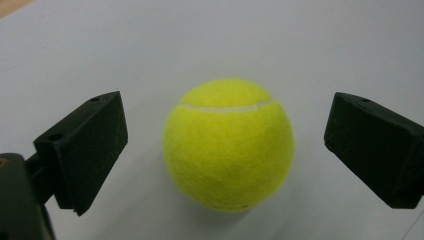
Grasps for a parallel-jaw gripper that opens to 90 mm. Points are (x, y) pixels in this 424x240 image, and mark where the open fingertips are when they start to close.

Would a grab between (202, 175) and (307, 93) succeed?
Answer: No

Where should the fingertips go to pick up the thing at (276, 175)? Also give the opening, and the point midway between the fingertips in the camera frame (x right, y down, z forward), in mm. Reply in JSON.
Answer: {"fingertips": [[167, 95], [279, 208]], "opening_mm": 81, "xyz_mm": [5, 15, 112]}

